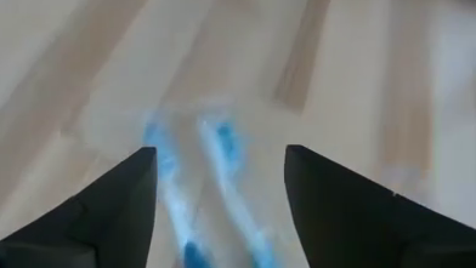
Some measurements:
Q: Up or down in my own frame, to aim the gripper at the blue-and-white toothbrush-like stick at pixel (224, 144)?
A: down
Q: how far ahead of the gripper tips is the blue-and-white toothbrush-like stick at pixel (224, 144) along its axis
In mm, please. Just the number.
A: 113
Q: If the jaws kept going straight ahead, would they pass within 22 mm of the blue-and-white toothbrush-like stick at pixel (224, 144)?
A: Nope.
